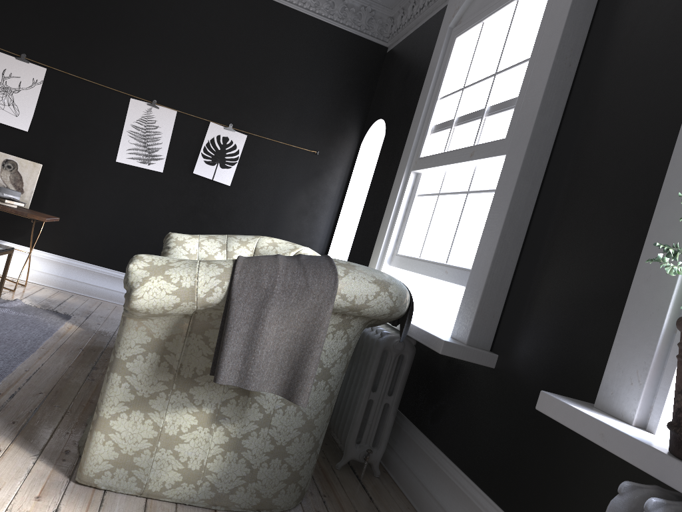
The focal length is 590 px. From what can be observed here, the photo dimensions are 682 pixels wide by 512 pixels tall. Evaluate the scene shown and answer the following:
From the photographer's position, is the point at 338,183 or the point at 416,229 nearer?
the point at 416,229

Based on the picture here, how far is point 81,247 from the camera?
600cm

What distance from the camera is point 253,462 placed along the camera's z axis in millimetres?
2447

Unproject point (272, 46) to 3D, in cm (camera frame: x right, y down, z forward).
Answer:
(-73, -235, 628)

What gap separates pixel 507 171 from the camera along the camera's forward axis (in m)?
2.94

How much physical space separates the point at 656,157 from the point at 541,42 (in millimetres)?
1083

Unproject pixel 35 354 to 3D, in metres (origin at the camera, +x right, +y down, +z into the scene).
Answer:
(-1.92, 0.54, 3.71)

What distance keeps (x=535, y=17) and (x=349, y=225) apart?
11.8 feet

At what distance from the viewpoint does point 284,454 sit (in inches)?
98.8

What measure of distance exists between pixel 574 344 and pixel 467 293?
0.73 meters

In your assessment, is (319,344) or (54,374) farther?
(54,374)

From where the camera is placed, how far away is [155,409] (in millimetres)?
2314

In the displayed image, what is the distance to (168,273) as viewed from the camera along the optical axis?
6.89 feet

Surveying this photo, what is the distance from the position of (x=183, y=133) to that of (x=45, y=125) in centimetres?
131

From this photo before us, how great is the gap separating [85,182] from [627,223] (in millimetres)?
5261

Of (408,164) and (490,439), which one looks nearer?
(490,439)

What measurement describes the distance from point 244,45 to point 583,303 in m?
5.00

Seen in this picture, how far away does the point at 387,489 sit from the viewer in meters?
3.23

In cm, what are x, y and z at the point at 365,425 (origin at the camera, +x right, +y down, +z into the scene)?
(14, 91, 340)

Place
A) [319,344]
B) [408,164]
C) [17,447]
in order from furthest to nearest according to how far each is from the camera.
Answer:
[408,164], [17,447], [319,344]

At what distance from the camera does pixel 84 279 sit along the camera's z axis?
6023 mm

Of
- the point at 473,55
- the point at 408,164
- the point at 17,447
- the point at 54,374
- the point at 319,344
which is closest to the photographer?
the point at 319,344

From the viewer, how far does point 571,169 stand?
2686 millimetres
